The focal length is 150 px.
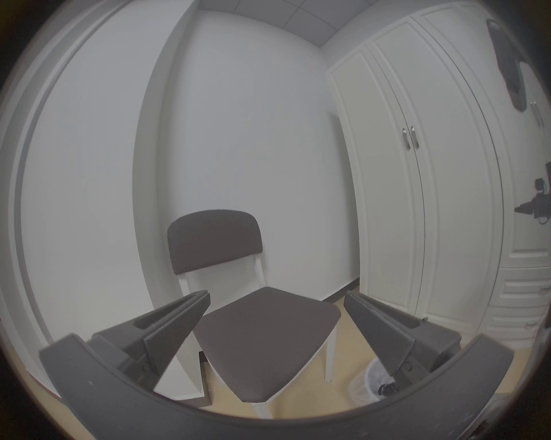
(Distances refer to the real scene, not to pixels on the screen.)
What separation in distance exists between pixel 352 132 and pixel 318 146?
0.279 metres

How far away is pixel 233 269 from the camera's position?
69.9 centimetres

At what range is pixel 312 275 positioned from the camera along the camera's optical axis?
3.133 ft

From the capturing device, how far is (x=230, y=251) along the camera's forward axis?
0.554 m

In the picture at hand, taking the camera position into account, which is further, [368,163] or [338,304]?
[338,304]

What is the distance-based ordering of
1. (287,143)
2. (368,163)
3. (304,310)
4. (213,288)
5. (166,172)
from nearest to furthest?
(304,310) < (166,172) < (213,288) < (368,163) < (287,143)

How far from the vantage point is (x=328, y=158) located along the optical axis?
3.441ft

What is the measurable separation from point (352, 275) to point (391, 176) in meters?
0.910

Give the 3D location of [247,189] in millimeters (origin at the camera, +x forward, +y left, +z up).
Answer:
(747, 146, 161)

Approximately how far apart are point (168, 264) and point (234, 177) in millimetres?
522

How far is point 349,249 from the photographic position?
1155 millimetres

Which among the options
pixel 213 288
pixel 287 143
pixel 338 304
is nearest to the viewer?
pixel 213 288

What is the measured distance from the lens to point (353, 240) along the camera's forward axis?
1.188 metres

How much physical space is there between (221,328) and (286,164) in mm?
861

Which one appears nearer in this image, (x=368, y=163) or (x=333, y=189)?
(x=368, y=163)

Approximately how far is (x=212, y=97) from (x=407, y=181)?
112.1cm

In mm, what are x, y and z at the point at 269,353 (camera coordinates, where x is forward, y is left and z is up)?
(276, 15, -312)

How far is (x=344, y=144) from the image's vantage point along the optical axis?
116.2 cm

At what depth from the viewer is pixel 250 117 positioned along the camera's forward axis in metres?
0.751

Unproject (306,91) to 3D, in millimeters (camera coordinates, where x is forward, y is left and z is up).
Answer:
(973, -256, 1078)

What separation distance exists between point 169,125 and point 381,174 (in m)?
1.129

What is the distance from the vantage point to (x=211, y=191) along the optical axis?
26.07 inches

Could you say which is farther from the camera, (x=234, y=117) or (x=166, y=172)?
(x=234, y=117)
